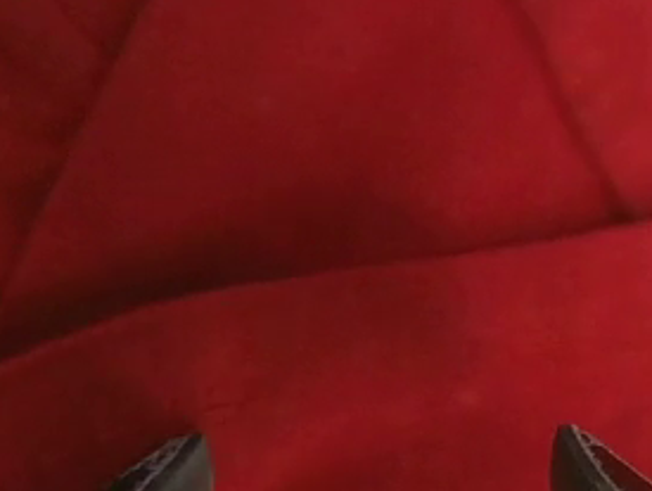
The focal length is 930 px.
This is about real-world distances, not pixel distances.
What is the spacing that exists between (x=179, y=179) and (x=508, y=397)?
0.277ft

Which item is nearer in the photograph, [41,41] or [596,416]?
[41,41]

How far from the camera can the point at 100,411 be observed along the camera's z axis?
0.479 ft

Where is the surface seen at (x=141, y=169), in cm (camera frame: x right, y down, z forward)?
(-2.8, -1.1, 14.5)

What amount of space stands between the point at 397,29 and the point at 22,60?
0.063 m

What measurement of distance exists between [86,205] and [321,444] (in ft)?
0.200

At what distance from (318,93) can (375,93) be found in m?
0.011

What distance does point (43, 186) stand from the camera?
13.9cm

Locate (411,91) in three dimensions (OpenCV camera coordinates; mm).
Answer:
(15, -27, 167)

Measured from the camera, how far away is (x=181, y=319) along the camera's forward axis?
0.493 ft

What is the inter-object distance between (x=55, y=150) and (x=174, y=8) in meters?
0.027

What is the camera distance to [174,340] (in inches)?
5.92

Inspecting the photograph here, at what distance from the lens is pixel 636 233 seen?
0.648 feet

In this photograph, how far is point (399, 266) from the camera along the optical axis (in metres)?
0.171

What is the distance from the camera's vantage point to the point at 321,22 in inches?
6.11

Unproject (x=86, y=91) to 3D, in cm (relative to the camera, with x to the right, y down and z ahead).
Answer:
(-3.4, -2.2, 13.9)

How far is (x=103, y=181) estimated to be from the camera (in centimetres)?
14.3

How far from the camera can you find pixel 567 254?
19.0 cm

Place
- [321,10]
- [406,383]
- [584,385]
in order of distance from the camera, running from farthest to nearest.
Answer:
1. [584,385]
2. [406,383]
3. [321,10]

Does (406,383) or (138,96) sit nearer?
(138,96)

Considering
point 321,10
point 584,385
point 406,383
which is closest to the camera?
point 321,10

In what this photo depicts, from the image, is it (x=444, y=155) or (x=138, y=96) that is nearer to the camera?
(x=138, y=96)

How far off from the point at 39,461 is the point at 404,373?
6.8 centimetres
